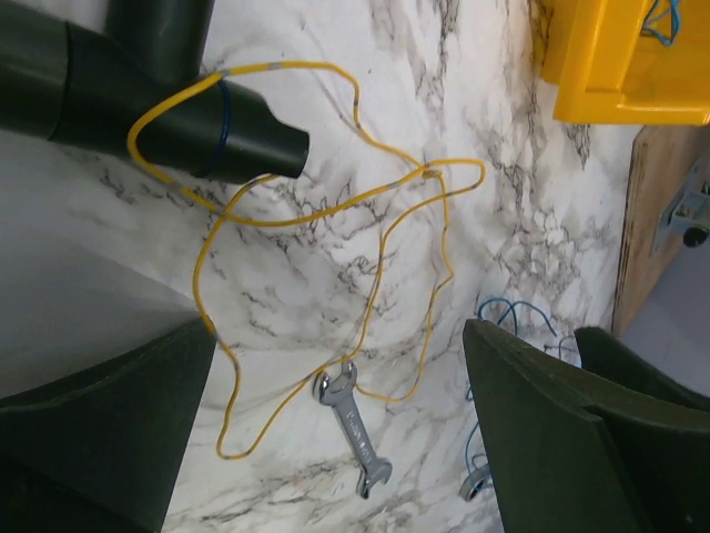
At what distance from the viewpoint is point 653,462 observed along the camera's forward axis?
0.179 ft

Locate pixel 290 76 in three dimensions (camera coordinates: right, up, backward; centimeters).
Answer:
(-2.1, 6.0, -13.3)

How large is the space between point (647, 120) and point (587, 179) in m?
0.15

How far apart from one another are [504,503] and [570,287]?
37.4cm

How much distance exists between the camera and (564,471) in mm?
78

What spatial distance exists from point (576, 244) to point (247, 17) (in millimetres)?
360

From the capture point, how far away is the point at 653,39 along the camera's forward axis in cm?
25.2

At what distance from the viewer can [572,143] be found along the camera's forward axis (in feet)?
0.97

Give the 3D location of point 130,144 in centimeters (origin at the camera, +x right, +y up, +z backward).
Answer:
(-4.8, 2.7, -9.2)

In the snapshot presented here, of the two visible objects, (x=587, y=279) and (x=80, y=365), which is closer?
(x=80, y=365)

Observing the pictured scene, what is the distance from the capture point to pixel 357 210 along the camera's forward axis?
0.18 meters

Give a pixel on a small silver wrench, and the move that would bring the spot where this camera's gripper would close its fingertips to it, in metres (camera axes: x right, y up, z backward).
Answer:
(353, 428), offset (0.004, -0.070, -0.098)

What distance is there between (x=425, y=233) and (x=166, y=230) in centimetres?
13.0

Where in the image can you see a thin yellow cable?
(333, 212)

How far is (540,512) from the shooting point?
8.8 centimetres

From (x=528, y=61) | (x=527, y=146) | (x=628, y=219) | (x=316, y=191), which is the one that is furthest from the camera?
(x=628, y=219)

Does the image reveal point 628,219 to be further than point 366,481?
Yes

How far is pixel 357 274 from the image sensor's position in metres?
0.20

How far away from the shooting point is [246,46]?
0.396 feet
